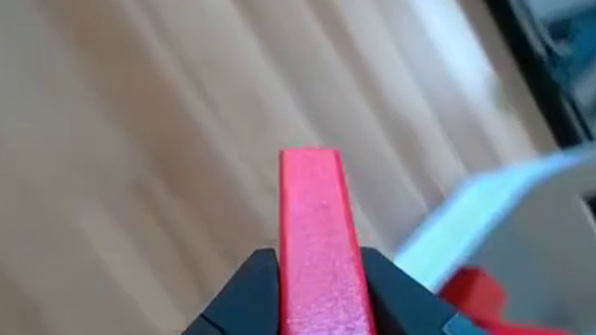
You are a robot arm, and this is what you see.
Prompt: Let me check the distance from the bin at (543, 240) to the red bar block at (318, 254).
(a) 140.0 centimetres (b) 33.3 centimetres (c) 68.2 centimetres (d) 287.2 centimetres
Response: b

Prompt: depth from camera for the red bar block at (318, 254)
(a) 2.1 centimetres (b) 3.5 centimetres (c) 5.8 centimetres (d) 9.6 centimetres
Response: d

Prompt: Camera-to-spot at (49, 112) range?
(a) 23.3 centimetres (b) 40.3 centimetres
Response: a

